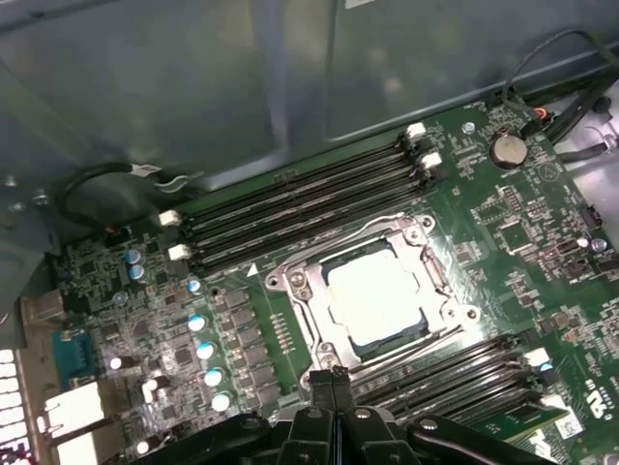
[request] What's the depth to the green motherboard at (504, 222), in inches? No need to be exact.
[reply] 9 inches or so.
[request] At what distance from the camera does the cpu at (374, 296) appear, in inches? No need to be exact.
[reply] About 8 inches from the camera.
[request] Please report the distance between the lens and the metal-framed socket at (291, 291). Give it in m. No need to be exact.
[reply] Close to 0.21 meters.
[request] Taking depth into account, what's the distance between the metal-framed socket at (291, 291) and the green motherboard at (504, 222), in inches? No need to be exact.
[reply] About 5 inches apart.
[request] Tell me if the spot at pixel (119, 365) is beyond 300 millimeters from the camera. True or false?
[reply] false
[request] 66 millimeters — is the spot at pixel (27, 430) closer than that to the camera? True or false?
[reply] false
